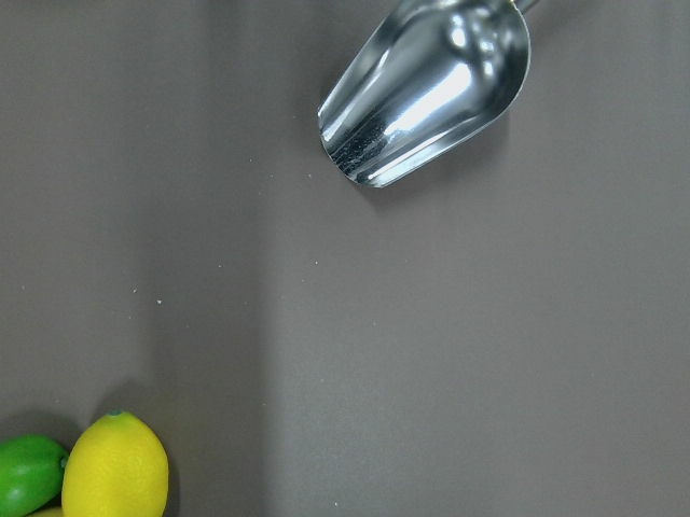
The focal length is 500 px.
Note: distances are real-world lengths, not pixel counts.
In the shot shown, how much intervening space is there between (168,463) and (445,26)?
0.37 meters

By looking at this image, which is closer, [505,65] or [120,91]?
[505,65]

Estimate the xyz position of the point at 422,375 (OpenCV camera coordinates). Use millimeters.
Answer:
(55, 87, 365)

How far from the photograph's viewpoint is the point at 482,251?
0.36 meters

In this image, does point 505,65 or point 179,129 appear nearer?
point 505,65

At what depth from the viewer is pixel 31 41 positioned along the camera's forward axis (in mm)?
355

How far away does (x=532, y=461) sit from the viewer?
367mm

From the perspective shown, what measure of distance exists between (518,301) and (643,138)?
0.477ft

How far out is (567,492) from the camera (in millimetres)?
368

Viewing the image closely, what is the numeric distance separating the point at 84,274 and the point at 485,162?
30.1 cm

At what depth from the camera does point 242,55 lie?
35.4 cm

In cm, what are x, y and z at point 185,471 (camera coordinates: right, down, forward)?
(-11.9, 16.0, 37.1)

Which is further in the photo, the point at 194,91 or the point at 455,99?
the point at 194,91

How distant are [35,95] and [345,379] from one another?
0.998 feet

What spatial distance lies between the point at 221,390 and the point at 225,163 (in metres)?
0.17

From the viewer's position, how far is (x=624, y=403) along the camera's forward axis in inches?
14.35

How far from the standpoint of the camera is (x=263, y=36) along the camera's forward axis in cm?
35.3

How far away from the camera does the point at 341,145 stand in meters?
0.35

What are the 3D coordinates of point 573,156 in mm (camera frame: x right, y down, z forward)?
(161, -71, 355)

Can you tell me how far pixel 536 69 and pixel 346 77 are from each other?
13.6 centimetres

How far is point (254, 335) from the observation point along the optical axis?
1.196 feet
